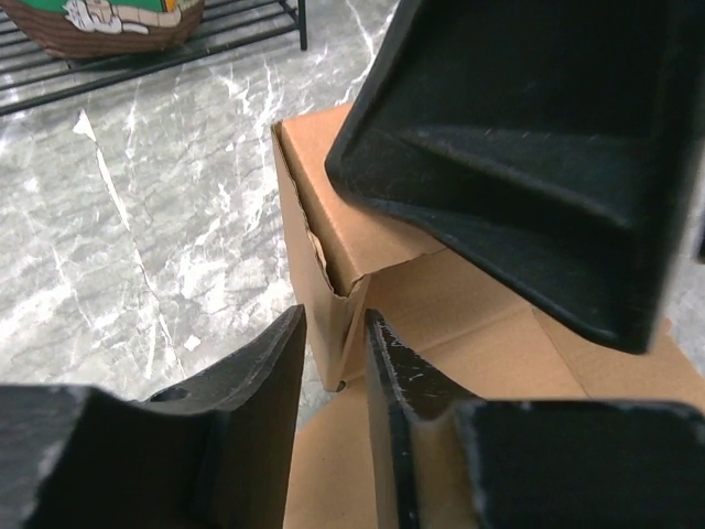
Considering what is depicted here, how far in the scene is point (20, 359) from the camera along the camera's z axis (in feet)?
0.619

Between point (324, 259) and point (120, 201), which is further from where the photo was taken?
point (120, 201)

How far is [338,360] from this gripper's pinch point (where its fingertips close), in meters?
0.019

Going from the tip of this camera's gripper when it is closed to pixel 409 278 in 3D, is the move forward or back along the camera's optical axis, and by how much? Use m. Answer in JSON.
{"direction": "forward", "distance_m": 0.074}

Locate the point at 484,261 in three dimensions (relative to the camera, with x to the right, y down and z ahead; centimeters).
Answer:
(2.6, -0.1, 8.3)

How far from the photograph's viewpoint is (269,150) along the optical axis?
0.258 m

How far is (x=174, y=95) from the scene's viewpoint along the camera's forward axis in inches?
10.87

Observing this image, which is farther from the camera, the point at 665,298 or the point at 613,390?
the point at 613,390

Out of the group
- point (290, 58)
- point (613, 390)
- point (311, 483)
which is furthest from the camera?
point (290, 58)

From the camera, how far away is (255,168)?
0.822ft

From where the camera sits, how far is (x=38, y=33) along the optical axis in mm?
248

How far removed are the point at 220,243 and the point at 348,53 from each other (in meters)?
0.177

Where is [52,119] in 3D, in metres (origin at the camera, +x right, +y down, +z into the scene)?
(-0.182, -0.090, 0.259)

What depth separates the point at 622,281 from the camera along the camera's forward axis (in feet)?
0.198

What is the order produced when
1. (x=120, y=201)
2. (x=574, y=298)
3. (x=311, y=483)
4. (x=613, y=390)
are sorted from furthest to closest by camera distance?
(x=120, y=201) → (x=613, y=390) → (x=311, y=483) → (x=574, y=298)

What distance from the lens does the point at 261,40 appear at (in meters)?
0.308

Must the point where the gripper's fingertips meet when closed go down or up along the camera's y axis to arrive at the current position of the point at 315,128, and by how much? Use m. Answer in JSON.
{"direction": "up", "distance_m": 0.059}

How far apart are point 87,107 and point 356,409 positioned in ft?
0.804

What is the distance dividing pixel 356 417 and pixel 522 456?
163mm

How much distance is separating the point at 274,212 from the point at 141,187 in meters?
0.076

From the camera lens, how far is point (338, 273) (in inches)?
4.69

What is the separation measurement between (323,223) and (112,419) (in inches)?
3.38

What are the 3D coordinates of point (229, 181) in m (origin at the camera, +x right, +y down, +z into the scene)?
(-0.069, -0.049, 0.245)

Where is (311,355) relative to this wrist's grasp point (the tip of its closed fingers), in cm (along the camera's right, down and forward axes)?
(-1.2, 2.3, 4.9)

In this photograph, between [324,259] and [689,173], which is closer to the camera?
[689,173]

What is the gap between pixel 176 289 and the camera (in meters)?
0.210
